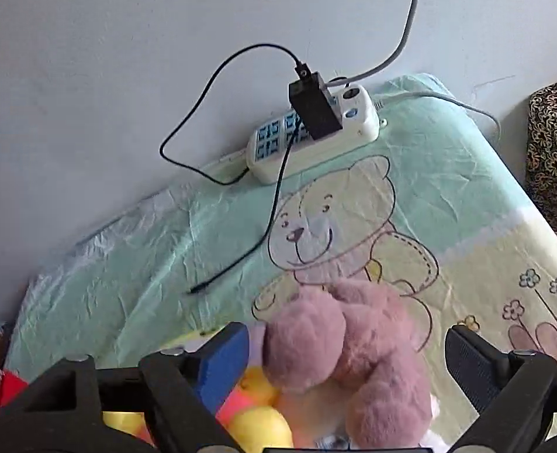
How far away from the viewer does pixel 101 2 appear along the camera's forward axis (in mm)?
469

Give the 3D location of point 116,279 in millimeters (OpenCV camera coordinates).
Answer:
(-225, 72, 570)

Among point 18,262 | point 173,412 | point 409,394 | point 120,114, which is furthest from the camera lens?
point 18,262

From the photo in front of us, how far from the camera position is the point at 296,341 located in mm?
192

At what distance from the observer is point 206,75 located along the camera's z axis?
0.550m

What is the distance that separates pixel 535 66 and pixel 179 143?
1.819 feet

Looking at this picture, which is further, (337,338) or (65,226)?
(65,226)

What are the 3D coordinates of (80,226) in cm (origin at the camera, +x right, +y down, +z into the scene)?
(-33.7, 0.1, 68.4)

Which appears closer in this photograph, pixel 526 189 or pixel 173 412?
pixel 173 412

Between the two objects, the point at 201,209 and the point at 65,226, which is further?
the point at 65,226

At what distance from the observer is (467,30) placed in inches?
20.64

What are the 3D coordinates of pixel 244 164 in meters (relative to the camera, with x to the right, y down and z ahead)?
(-0.047, -0.082, 0.582)

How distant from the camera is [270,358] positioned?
195mm

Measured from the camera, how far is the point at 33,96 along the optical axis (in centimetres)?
53.5

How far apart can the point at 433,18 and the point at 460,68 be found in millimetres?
91

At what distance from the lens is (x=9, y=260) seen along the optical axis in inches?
28.21

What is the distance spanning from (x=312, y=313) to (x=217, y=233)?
0.329 m

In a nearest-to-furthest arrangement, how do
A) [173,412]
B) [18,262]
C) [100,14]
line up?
1. [173,412]
2. [100,14]
3. [18,262]

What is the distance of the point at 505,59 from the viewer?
552 mm

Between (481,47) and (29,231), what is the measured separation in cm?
78.8

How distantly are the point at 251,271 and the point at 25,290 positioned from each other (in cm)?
58.6

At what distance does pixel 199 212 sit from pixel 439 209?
1.011 feet

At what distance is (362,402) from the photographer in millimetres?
194
